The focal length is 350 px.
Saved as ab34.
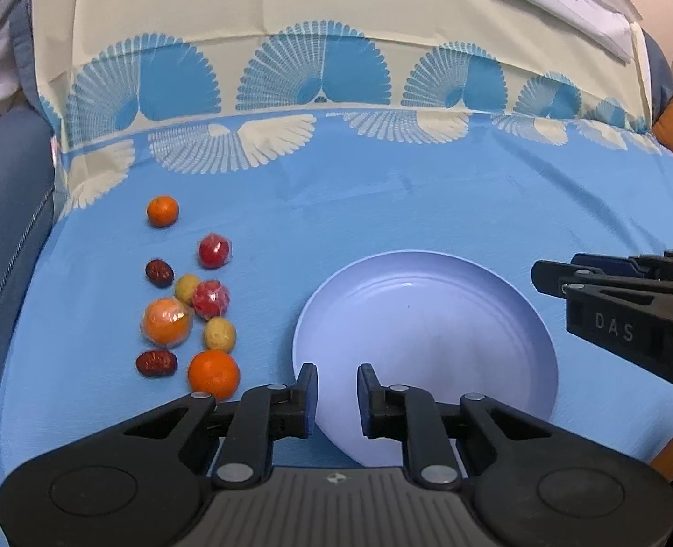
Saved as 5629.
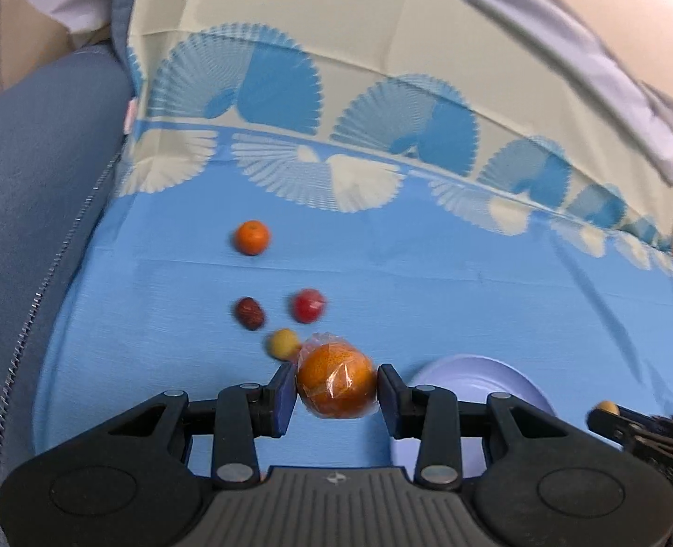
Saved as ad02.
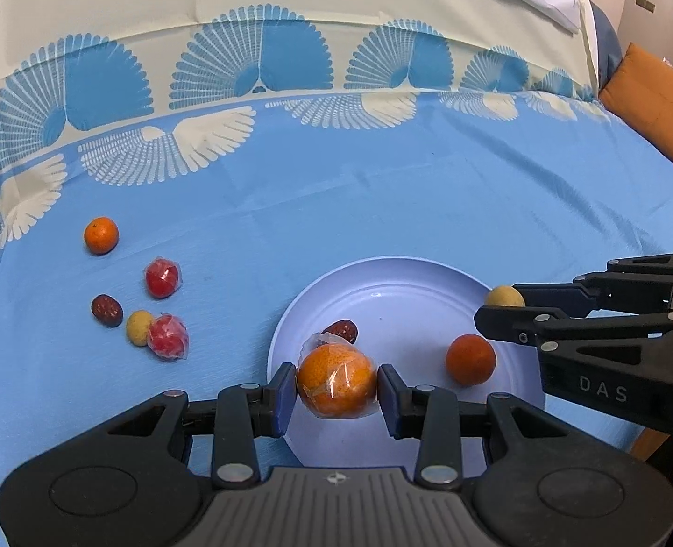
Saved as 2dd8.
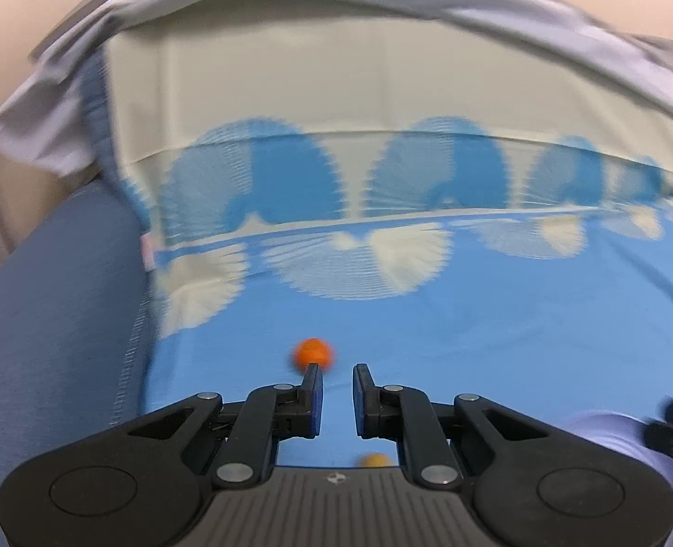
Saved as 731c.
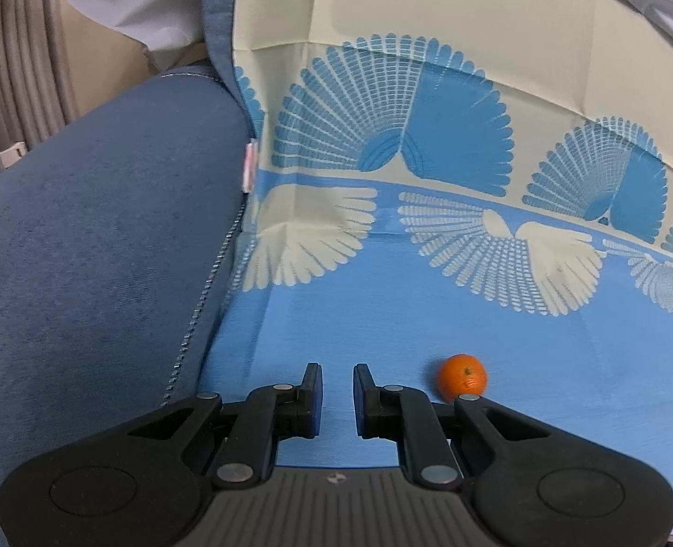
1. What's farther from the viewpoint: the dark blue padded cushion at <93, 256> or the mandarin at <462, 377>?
the mandarin
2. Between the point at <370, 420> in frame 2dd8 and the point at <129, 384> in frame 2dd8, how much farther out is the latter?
206 millimetres
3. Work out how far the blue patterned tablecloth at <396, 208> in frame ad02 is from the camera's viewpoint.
373 millimetres
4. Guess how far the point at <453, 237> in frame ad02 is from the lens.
350 millimetres
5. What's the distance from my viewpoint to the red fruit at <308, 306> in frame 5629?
327 millimetres
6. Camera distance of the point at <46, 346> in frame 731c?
110 millimetres
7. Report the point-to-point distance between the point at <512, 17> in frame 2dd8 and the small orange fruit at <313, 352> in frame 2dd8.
612 millimetres
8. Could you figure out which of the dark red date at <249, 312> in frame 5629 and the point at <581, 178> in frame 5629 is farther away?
the point at <581, 178> in frame 5629
